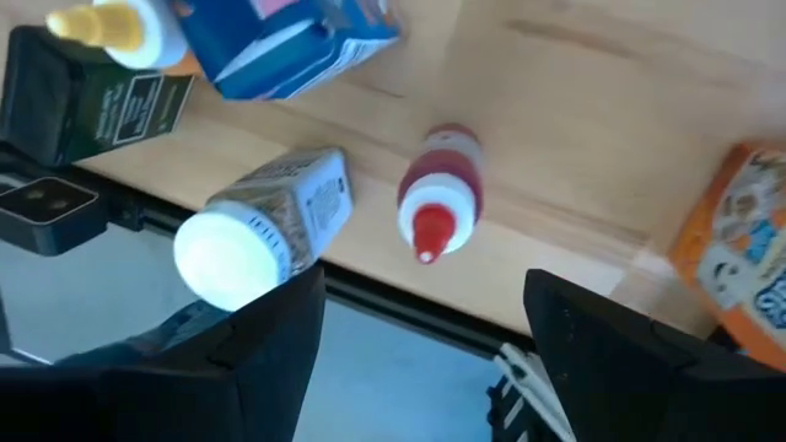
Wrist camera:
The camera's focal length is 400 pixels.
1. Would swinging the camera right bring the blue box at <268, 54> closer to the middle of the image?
no
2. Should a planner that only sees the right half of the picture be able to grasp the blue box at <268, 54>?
no
